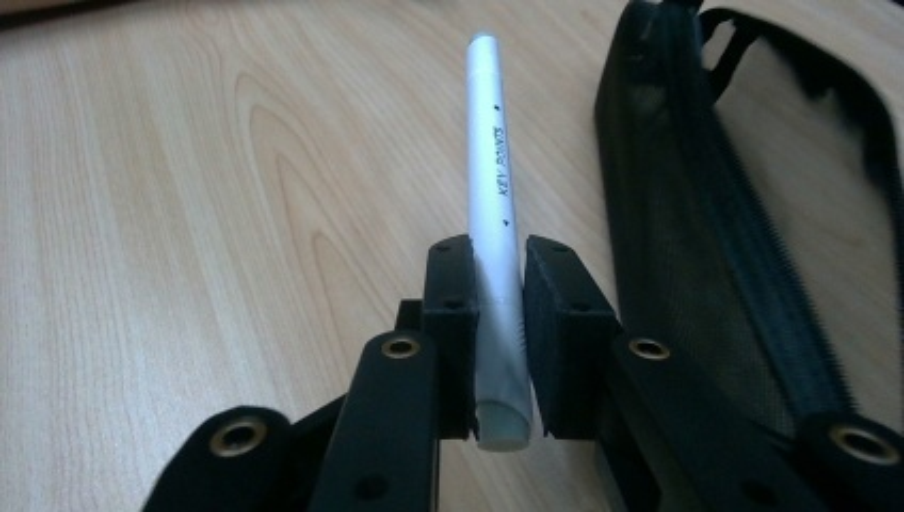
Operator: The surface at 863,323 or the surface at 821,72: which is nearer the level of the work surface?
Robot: surface at 863,323
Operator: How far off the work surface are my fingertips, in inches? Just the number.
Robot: 2.6
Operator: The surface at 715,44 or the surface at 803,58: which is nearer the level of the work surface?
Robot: surface at 715,44
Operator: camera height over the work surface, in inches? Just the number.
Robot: 6.4
